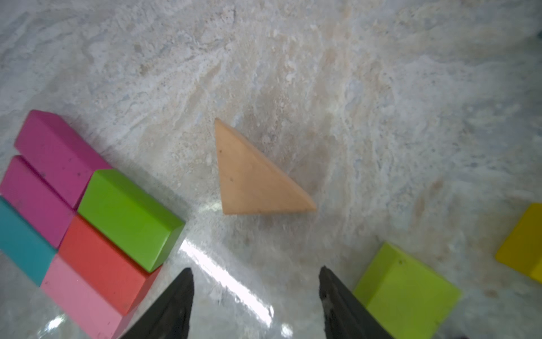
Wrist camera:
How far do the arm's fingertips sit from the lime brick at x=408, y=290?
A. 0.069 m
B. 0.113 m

A

